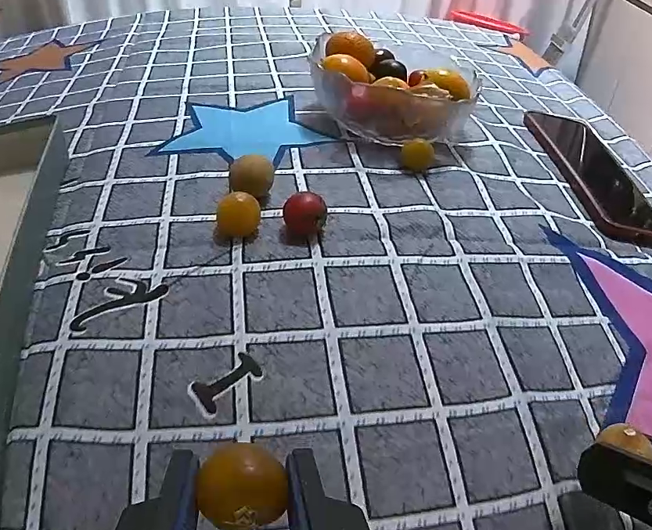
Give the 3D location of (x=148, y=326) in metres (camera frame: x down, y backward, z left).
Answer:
(0.026, -0.199, 0.077)

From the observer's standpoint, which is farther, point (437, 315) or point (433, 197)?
point (433, 197)

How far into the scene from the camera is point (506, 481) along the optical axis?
0.165 m

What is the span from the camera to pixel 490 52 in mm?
560

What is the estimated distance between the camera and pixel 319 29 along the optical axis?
1.769 ft

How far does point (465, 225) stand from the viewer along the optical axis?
27.5cm

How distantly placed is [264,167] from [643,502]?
0.771 feet

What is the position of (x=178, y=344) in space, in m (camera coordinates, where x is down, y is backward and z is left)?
(0.033, -0.194, 0.061)

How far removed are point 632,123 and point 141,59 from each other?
5.695 ft

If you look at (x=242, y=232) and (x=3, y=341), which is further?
(x=242, y=232)

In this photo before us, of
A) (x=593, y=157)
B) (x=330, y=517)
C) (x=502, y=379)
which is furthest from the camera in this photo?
(x=593, y=157)

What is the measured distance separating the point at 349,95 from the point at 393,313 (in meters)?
0.155

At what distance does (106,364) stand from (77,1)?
1.642 m

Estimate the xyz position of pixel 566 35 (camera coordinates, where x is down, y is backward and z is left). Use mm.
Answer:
(-916, -1577, -964)

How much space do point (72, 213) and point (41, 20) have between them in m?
1.603

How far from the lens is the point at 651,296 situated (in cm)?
25.6

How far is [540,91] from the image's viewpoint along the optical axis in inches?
18.91

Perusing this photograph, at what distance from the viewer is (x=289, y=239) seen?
0.820 feet

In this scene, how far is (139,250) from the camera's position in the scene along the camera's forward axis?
23.3 cm

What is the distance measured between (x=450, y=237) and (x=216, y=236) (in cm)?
12.7

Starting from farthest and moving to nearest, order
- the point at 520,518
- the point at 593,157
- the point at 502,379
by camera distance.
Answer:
the point at 593,157 > the point at 502,379 > the point at 520,518

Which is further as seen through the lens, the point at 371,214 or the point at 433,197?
the point at 433,197

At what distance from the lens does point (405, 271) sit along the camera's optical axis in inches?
9.45
